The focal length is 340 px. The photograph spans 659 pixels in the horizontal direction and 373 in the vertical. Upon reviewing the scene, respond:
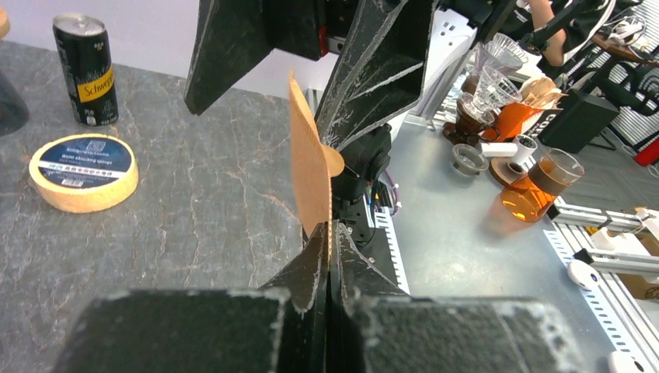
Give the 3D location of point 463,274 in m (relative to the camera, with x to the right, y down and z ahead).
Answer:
(0.201, 0.137, 0.524)

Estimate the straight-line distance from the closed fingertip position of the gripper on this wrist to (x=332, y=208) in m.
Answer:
0.368

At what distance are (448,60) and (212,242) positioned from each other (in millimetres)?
401

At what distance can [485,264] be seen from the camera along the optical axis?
0.552 meters

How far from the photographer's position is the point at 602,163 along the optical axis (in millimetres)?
3018

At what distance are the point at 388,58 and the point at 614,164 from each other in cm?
390.3

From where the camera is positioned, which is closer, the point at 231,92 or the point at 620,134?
the point at 231,92

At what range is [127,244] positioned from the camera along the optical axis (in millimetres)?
399

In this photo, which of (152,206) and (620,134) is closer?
(152,206)

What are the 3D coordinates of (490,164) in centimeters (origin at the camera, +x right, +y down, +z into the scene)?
(35.1, -5.1, 75.3)

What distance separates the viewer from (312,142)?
0.459 feet

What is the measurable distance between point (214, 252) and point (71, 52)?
30.7cm

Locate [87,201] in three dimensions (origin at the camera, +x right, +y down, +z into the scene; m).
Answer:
(-0.295, 0.017, 0.396)

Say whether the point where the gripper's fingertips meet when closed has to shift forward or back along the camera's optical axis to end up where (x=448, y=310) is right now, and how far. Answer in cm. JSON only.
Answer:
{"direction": "back", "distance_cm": 11.7}

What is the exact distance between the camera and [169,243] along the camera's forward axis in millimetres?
415

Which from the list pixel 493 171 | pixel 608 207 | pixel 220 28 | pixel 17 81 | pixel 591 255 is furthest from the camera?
pixel 608 207

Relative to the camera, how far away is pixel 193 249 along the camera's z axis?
420 mm

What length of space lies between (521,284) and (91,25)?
72.8 cm

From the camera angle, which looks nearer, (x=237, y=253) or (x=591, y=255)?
(x=237, y=253)

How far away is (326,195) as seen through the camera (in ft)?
0.425

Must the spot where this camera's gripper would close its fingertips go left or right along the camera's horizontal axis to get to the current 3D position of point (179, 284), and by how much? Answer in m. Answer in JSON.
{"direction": "left", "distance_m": 0.178}

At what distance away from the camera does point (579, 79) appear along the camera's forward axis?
126.69 inches

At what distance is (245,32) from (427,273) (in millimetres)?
421

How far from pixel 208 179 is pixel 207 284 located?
0.171 metres

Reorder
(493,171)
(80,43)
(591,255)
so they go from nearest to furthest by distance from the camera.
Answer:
(80,43) < (591,255) < (493,171)

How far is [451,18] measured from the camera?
1.488 feet

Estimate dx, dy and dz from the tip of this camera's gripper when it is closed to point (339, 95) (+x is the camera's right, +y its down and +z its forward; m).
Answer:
(0.004, -0.059, 0.001)
